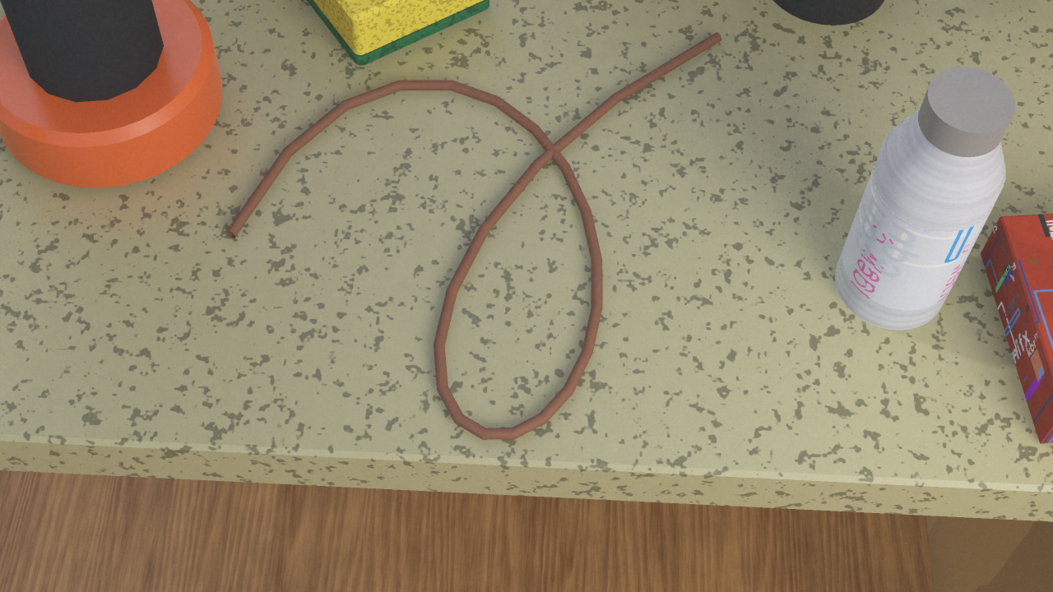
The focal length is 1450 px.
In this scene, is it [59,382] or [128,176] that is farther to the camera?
[128,176]

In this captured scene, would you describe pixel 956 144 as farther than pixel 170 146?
No

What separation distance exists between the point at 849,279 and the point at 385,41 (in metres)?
0.229

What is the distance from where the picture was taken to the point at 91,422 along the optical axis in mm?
548

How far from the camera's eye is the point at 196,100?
0.598m

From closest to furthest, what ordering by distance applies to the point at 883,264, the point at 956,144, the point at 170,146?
the point at 956,144, the point at 883,264, the point at 170,146

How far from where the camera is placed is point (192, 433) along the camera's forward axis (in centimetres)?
54.7

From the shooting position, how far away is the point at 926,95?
499 mm

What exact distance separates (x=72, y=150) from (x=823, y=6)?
1.103 ft

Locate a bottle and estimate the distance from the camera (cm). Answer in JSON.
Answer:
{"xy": [926, 201], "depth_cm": 51.4}

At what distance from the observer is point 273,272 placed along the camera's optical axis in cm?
58.7

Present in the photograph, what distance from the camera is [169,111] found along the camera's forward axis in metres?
0.589

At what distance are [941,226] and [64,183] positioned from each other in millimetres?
352

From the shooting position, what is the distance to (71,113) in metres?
0.584

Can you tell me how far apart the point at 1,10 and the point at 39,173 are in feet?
0.342

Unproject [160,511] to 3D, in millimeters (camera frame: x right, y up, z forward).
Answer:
(-334, -196, 1320)

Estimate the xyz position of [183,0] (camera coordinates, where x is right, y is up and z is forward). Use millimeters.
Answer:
(-147, 127, 619)

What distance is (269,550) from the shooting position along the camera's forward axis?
1.302m
